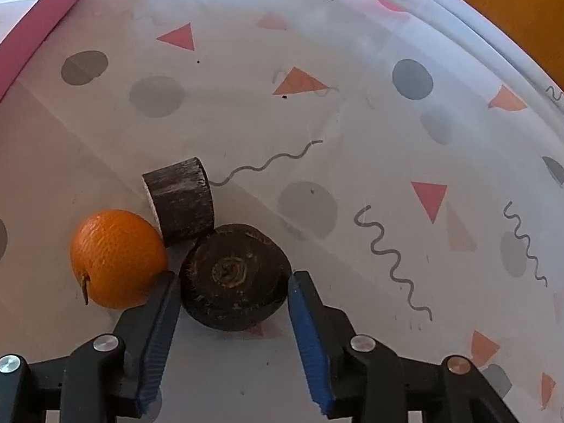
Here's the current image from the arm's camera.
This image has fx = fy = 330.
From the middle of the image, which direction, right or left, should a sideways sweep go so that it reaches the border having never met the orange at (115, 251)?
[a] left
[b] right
b
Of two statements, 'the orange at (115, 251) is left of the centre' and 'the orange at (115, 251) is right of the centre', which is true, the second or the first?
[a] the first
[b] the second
a
